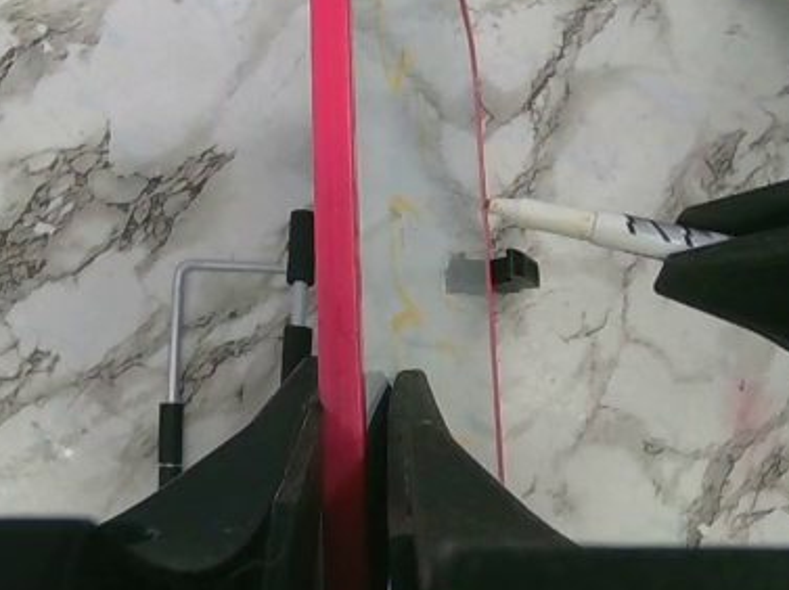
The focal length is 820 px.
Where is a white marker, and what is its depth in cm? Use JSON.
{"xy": [633, 235], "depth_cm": 21.4}
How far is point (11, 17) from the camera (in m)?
0.37
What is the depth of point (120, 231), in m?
0.37
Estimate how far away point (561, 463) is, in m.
0.41
